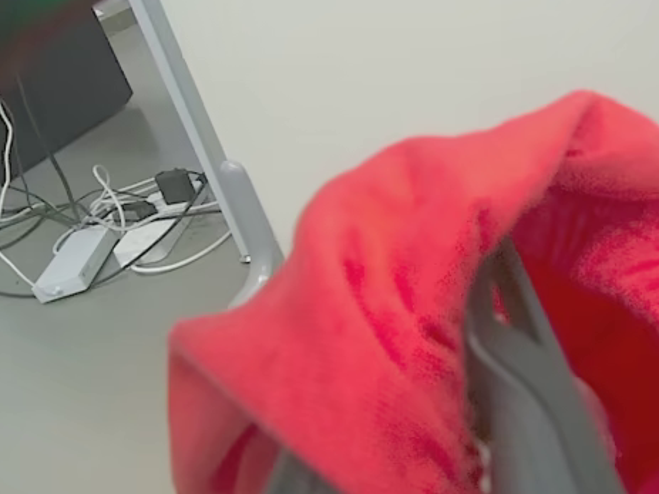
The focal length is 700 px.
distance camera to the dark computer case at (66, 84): 203.6 centimetres
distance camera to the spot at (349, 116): 78.1 centimetres
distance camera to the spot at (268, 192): 93.1 centimetres
